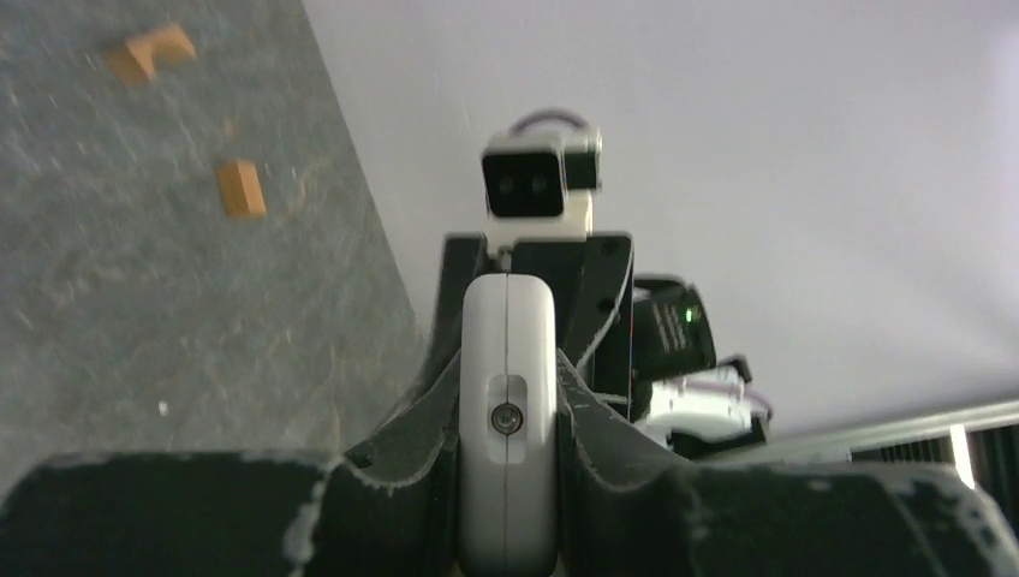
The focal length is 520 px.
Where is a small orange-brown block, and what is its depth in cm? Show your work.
Pixel: (238, 174)
Opposite edges: (234, 161), (247, 217)
Span in pixels = √((247 − 234)² + (217 − 161)²) = 57 px
True span ≈ 5.5 cm
Depth = focal length × true span ÷ span in pixels = 520 × 5.5 ÷ 57 = 50.2 cm
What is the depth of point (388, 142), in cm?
83.0
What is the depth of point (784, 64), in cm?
72.5
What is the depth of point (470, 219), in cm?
84.1
